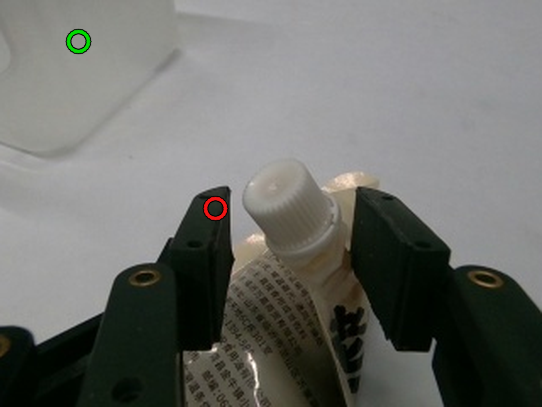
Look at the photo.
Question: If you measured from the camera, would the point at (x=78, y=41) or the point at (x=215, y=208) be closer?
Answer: Of the point at (x=78, y=41) and the point at (x=215, y=208), the shallower in depth is the point at (x=215, y=208).

